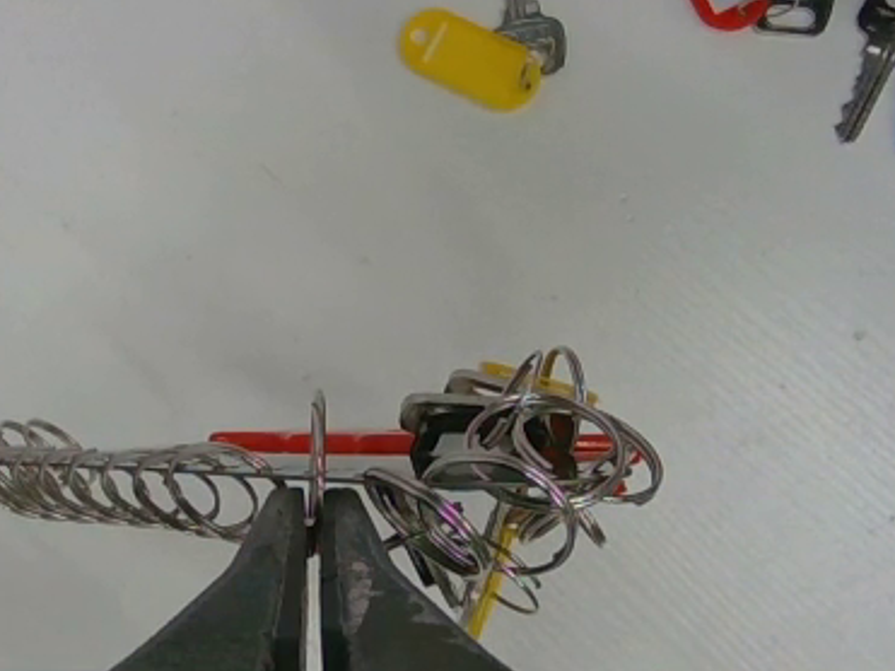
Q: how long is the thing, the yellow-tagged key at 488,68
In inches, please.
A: 1.9
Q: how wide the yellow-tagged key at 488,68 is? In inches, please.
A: 0.8
